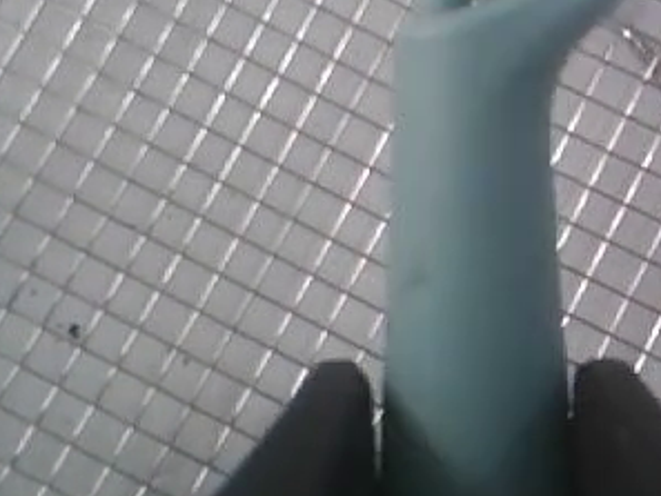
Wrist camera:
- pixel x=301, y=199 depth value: 173 millimeters
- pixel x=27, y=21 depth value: 178 millimeters
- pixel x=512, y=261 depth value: 100 millimeters
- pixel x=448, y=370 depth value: 98 millimeters
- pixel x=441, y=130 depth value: 101 millimeters
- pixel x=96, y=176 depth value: 176 millimeters
